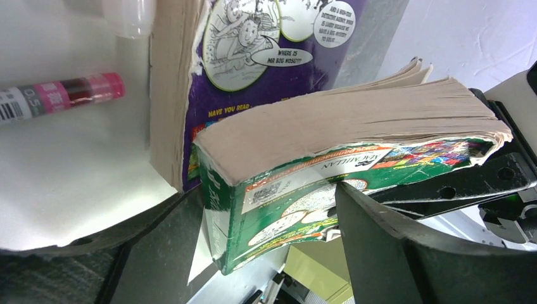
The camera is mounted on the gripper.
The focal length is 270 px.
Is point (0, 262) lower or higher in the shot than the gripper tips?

In the shot, point (0, 262) appears lower than the gripper tips.

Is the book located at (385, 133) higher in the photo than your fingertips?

Yes.

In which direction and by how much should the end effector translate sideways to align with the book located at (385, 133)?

The left-right offset of the book located at (385, 133) with respect to the end effector is 4.6 cm to the right.

